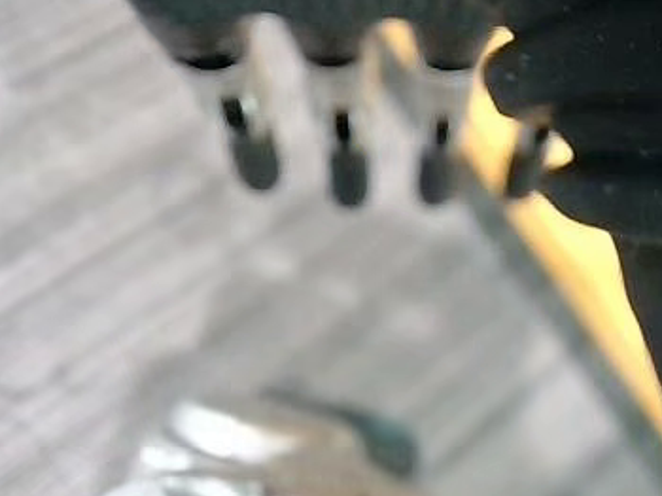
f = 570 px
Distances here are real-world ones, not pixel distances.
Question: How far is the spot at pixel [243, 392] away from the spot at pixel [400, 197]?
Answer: 263 millimeters

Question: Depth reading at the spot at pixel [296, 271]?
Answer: 590 millimeters

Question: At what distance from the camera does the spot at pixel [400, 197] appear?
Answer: 623 millimeters

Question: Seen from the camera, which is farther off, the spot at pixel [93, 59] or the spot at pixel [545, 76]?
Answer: the spot at pixel [93, 59]

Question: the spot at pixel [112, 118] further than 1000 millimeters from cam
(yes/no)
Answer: no

